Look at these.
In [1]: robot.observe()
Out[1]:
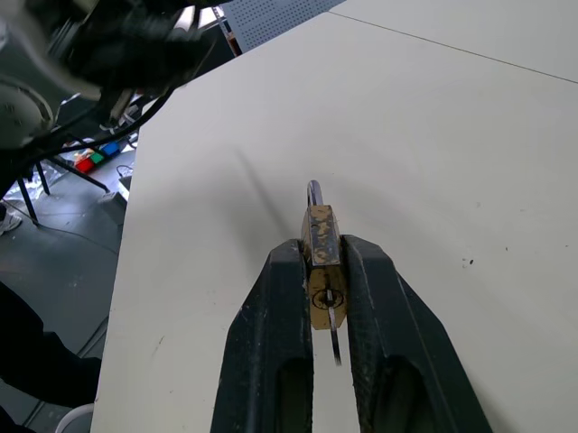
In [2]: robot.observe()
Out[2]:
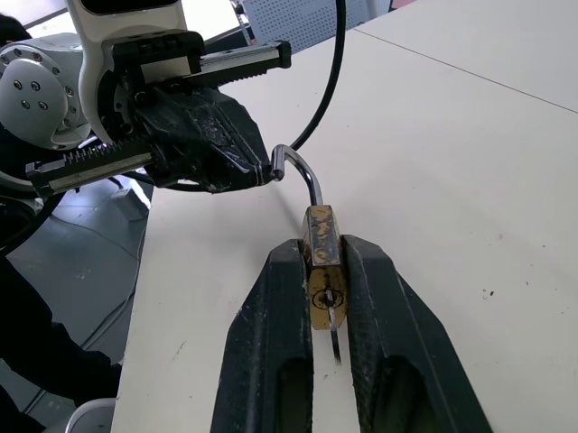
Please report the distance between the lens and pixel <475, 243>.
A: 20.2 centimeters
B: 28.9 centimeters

A

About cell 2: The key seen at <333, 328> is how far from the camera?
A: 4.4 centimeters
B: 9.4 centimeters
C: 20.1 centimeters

B

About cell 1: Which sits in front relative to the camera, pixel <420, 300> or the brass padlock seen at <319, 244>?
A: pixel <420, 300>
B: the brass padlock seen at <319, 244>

A

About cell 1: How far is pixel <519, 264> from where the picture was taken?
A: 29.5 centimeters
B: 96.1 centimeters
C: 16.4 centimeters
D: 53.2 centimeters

C

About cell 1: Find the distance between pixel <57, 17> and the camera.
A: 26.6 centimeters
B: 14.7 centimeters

B

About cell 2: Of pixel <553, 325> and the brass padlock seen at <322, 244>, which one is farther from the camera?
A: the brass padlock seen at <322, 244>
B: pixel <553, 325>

B

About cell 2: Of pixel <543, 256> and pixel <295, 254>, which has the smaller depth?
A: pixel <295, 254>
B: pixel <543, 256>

A

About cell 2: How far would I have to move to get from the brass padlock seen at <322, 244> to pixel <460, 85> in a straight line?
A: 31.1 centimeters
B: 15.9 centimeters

A

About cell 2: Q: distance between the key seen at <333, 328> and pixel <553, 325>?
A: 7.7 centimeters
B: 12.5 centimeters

B

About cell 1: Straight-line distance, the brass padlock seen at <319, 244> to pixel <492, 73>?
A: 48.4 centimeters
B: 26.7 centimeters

B

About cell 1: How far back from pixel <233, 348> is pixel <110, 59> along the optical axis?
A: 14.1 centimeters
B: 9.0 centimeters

B

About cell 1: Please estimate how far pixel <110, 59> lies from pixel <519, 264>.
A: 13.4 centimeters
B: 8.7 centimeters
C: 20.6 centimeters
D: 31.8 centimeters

C

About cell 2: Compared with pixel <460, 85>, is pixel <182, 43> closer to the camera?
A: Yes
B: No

A

